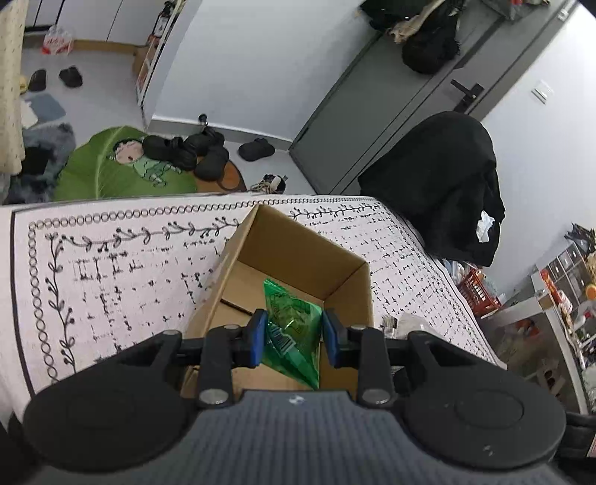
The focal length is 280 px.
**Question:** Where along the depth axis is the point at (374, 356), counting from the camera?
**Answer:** 0.080 meters.

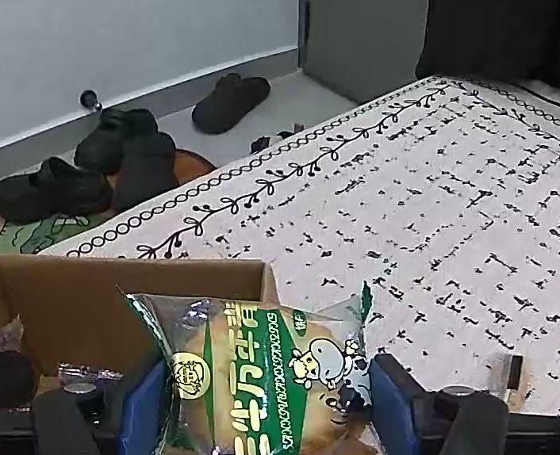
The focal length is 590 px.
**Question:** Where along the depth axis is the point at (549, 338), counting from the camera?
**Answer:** 0.333 meters.

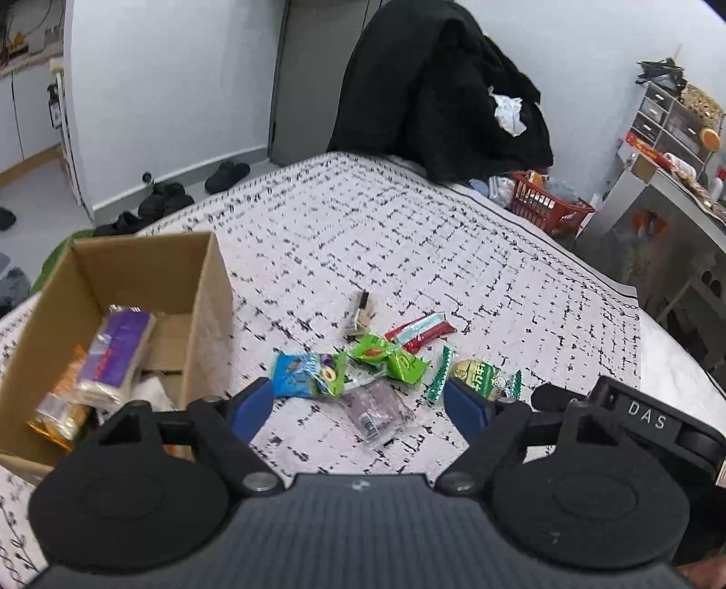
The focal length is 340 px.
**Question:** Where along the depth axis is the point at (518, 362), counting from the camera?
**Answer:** 0.309 meters.

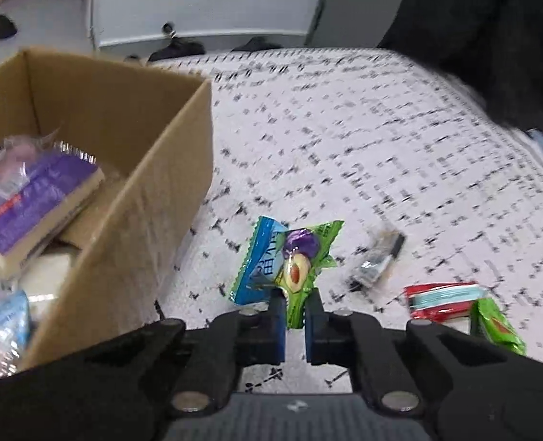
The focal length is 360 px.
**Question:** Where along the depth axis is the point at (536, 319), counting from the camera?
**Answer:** 0.222 meters.

